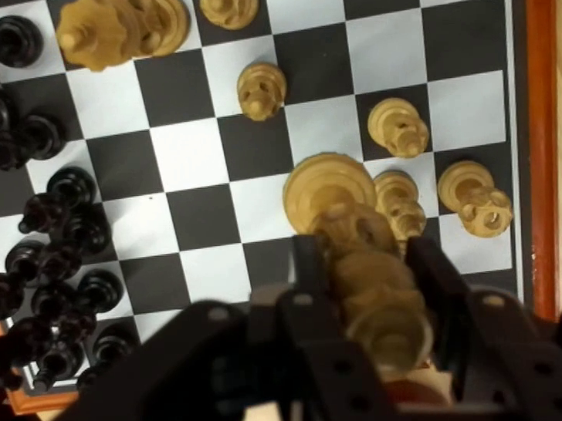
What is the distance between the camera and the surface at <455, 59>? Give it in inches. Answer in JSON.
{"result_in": 12.1}
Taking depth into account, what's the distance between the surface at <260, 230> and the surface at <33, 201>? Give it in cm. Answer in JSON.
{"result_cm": 12.9}
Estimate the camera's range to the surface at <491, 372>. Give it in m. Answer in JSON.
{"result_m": 0.106}
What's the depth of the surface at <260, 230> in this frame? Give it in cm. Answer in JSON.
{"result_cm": 34.4}
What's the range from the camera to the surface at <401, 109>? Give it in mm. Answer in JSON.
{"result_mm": 305}
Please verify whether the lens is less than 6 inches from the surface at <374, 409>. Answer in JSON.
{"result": true}
